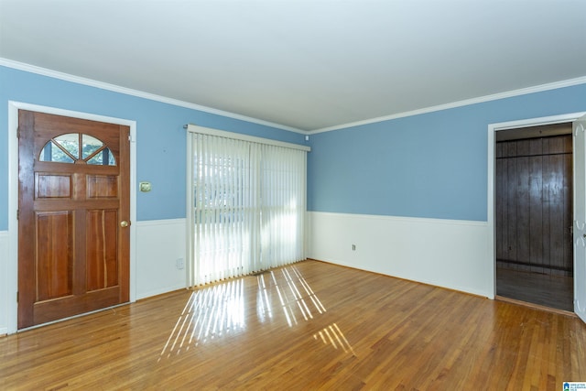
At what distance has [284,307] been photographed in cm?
355

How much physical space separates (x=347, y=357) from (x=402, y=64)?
9.34ft

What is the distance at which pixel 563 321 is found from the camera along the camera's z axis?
3.14 meters

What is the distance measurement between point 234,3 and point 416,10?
1297mm

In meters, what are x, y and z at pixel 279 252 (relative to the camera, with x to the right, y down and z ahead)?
(-0.26, 1.10, 5.56)

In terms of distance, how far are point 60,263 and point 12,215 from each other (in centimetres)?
67

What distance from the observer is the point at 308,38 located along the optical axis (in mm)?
2461

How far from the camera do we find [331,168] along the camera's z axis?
577 cm

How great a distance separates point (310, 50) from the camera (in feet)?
8.77

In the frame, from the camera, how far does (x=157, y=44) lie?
2574 mm

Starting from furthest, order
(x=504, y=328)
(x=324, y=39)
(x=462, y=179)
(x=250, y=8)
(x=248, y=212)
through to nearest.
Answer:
1. (x=248, y=212)
2. (x=462, y=179)
3. (x=504, y=328)
4. (x=324, y=39)
5. (x=250, y=8)

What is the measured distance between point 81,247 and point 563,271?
7.26 m

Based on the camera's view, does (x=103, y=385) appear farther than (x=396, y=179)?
No

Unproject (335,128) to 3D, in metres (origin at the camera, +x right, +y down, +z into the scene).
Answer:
(0.84, -1.32, 5.70)

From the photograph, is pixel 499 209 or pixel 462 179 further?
pixel 499 209

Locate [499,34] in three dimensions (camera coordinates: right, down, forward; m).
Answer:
(1.71, -1.34, 2.39)

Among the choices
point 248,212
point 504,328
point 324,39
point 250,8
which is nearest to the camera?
point 250,8

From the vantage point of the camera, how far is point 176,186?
4102 millimetres

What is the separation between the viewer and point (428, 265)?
4445 mm

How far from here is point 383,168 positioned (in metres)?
5.01

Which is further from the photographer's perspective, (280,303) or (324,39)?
(280,303)

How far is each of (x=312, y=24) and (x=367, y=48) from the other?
2.11 feet

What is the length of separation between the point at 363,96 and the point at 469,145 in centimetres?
166
